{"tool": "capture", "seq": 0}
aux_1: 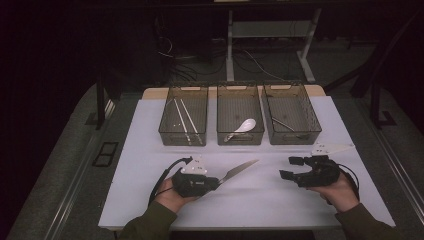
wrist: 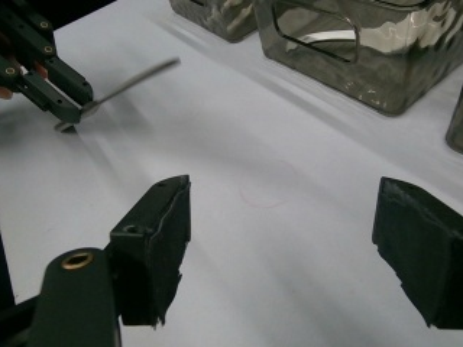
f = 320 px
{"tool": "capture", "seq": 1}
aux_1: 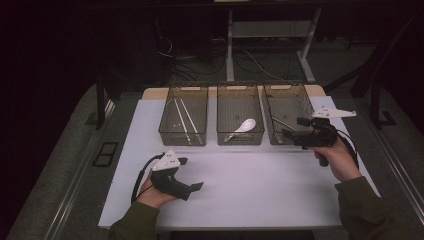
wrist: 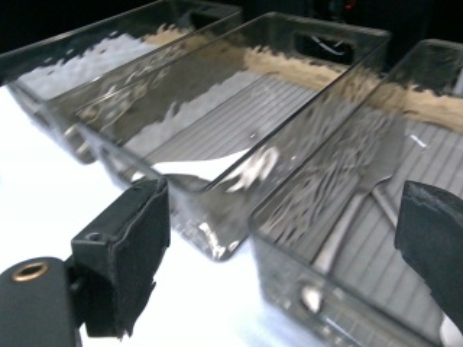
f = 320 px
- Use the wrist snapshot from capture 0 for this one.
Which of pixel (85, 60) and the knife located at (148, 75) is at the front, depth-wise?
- Looks like the knife located at (148, 75).
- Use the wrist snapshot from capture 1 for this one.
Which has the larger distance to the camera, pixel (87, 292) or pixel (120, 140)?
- Pixel (120, 140) is further away.
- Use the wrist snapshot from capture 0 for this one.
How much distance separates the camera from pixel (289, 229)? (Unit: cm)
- It's 18.1 cm away.
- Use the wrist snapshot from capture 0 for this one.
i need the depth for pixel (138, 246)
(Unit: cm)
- 6.8 cm.
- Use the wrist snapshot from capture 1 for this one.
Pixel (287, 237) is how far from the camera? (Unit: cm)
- The depth is 21.0 cm.
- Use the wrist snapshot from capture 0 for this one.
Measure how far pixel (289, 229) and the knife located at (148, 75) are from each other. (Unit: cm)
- 23.8 cm
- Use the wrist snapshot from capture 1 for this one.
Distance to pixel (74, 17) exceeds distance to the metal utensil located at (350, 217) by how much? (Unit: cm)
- Looks like 63.6 cm.
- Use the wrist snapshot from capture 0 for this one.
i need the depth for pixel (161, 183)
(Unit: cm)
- That's 9.7 cm.
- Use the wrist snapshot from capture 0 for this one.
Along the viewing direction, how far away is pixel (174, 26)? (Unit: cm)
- Pixel (174, 26) sits about 39.6 cm away.
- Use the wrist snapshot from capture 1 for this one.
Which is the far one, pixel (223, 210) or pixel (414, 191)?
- It's pixel (223, 210).
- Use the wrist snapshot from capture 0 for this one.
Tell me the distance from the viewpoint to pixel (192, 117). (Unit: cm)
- About 27.2 cm from the camera.
